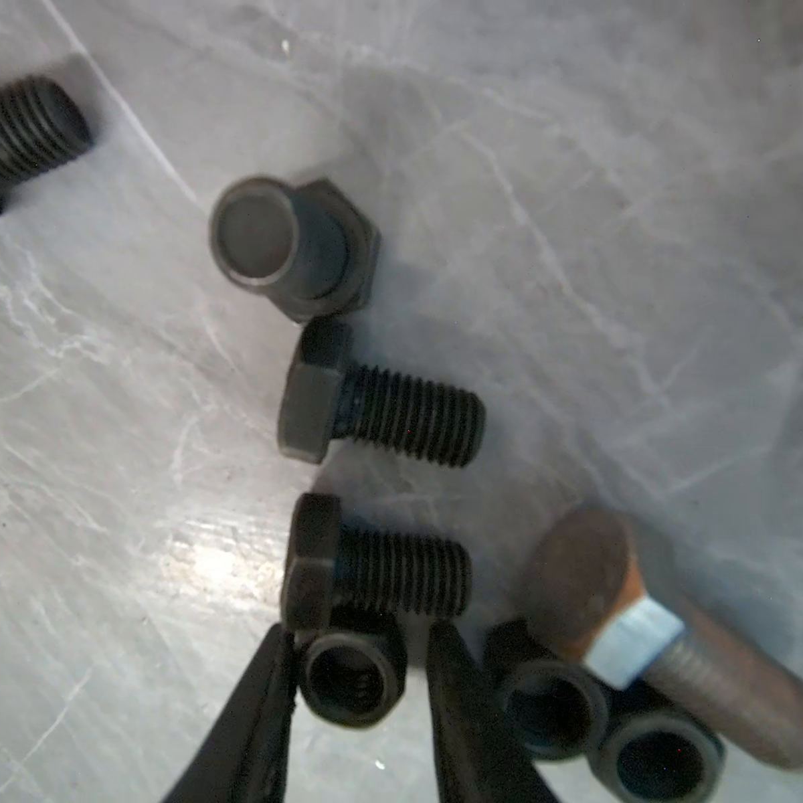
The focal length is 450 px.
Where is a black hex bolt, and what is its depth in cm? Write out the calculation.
Pixel: (342, 399)
Opposite edges: (286, 381), (483, 431)
Size in the image = sqrt((483 - 286)**2 + (431 - 381)**2) = 203 px
Actual size ~ 3.4 cm
Depth = focal length * actual size / size in the image = 450 * 3.4 / 203 = 7.5 cm
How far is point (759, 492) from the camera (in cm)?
8.2
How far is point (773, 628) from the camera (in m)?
0.085
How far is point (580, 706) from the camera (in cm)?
8.3
